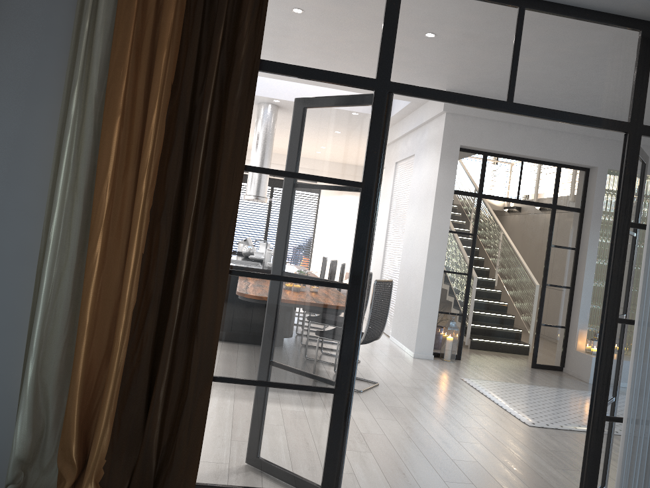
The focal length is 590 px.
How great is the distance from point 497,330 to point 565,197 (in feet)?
7.72

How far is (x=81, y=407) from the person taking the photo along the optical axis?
8.06 feet

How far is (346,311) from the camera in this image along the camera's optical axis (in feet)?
9.64

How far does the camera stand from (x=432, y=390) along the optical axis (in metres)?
5.72

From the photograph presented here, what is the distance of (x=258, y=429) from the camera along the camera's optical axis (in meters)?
2.91

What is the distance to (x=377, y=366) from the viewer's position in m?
6.51

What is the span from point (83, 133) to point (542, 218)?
1067cm

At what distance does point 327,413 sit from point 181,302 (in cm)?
98

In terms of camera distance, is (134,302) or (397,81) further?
(397,81)

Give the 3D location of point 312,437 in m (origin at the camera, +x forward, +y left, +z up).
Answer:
(2.95, 0.06, -0.96)

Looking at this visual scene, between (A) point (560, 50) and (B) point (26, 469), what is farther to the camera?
(A) point (560, 50)

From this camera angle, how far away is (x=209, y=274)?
97.1 inches

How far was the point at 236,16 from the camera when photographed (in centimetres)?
253

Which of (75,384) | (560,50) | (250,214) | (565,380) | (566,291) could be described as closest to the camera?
(75,384)

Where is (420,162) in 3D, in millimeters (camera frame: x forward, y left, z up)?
(8144, -1326, 1129)

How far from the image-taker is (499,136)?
24.2ft

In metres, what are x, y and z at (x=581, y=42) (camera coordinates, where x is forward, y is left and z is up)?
(3.07, -1.35, 1.06)

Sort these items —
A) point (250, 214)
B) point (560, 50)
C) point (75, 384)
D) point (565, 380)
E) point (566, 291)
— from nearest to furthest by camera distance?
1. point (75, 384)
2. point (250, 214)
3. point (560, 50)
4. point (565, 380)
5. point (566, 291)

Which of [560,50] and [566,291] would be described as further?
[566,291]

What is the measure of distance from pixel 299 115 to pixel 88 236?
1138mm

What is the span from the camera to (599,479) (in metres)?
3.15

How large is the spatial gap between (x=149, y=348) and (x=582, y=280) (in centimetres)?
655

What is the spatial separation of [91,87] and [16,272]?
856 millimetres
